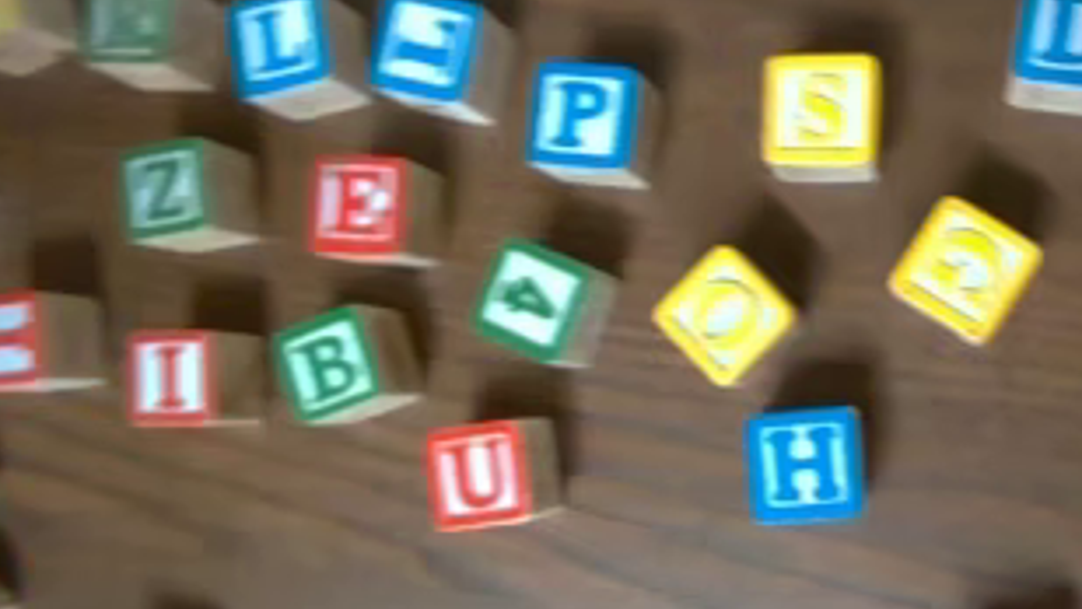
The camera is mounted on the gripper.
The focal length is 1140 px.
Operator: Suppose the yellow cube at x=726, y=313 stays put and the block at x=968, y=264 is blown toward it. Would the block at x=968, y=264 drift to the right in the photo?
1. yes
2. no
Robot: 2
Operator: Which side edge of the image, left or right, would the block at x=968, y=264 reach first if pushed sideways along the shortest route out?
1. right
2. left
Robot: 1
